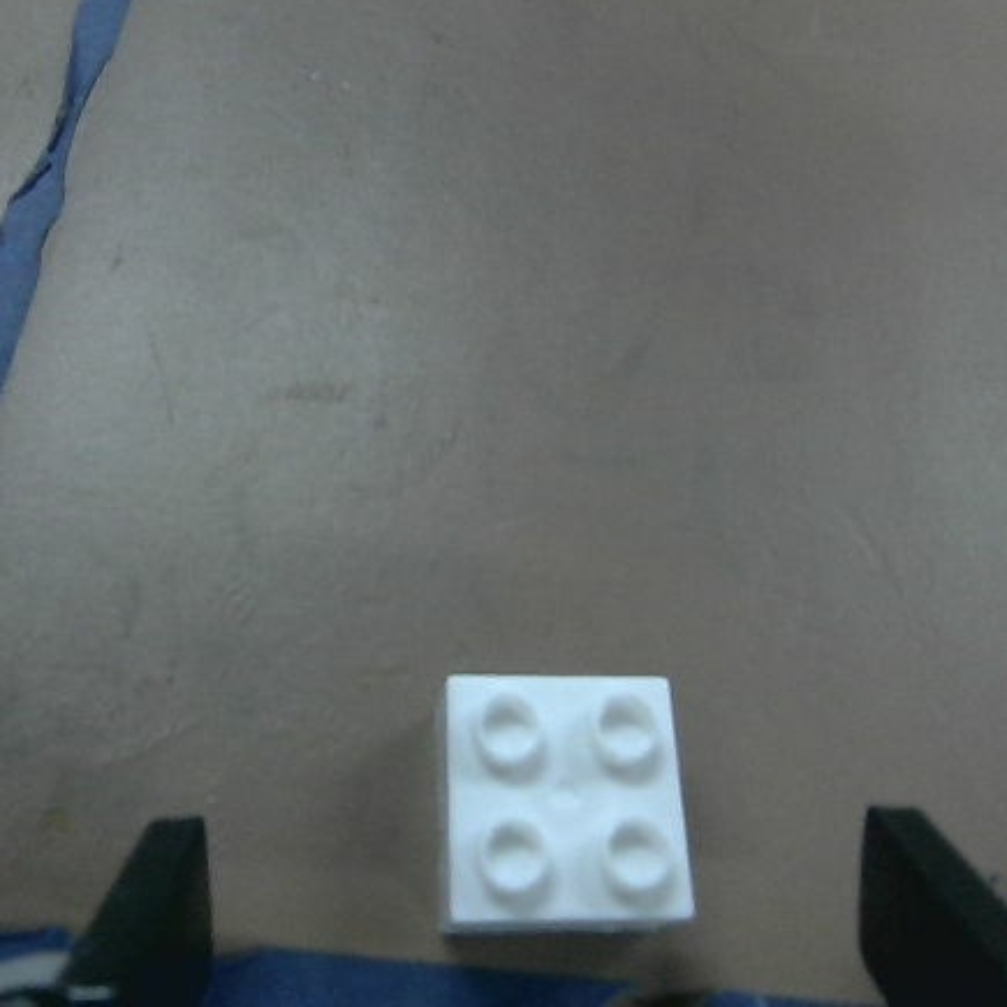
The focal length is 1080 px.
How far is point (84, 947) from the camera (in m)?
0.11
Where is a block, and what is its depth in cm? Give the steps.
Pixel: (566, 822)
Opposite edges: (565, 678), (568, 930)
Size in the image = sqrt((568 - 565)^2 + (930 - 678)^2) = 252 px
True size: about 3.2 cm
Distance from the camera = focal length * true size / size in the image = 1080 * 3.2 / 252 = 13.7 cm
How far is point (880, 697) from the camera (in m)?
0.17
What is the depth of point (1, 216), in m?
0.20
